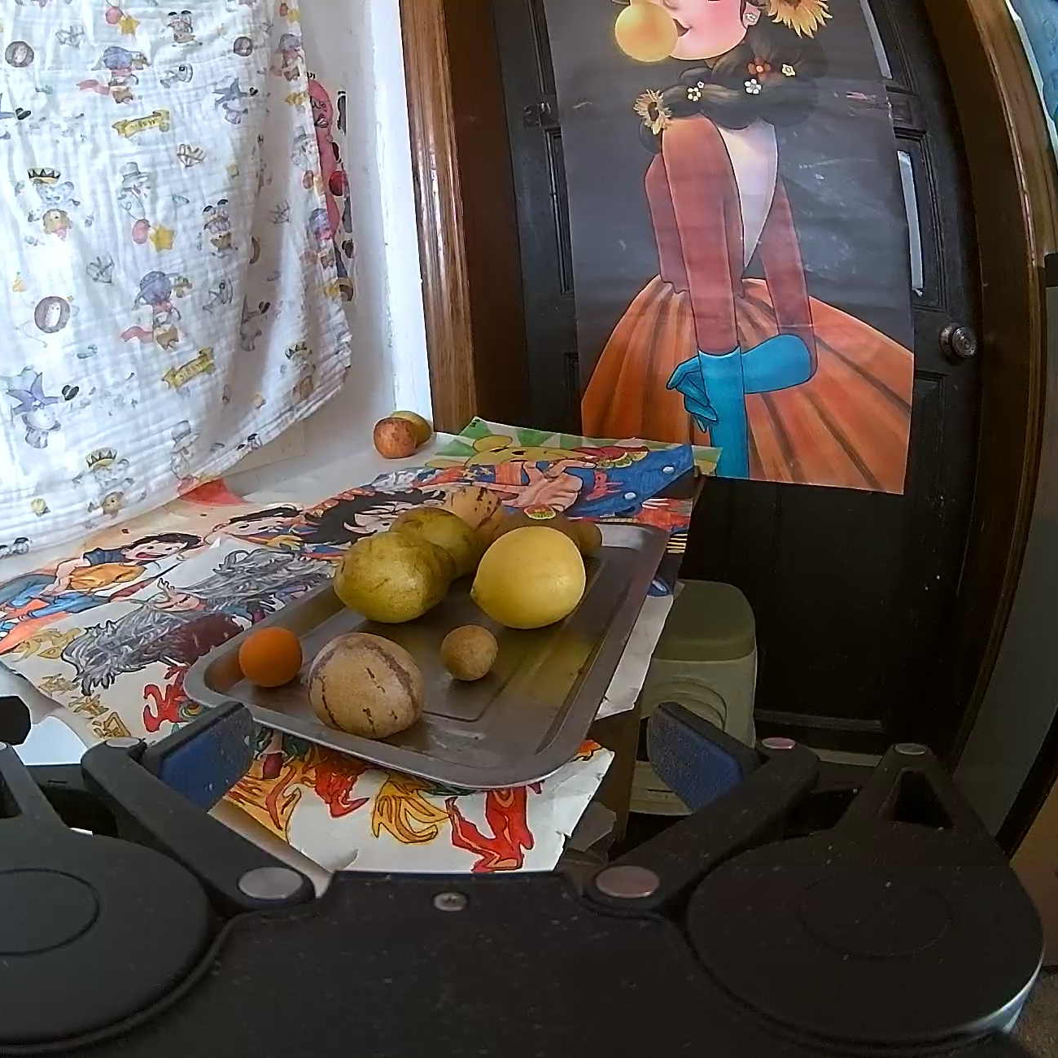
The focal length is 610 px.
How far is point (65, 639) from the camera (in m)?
0.33
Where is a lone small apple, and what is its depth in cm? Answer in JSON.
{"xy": [395, 436], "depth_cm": 82.3}
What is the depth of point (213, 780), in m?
0.10
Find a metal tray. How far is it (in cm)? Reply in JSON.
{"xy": [526, 733], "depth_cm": 24.7}
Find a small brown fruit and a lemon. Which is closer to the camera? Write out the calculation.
Small brown fruit: pixel (469, 652), depth ≈ 28.5 cm
Lemon: pixel (527, 576), depth ≈ 31.4 cm
Compare the depths: 28.5 < 31.4
Closer: small brown fruit
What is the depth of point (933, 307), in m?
0.68
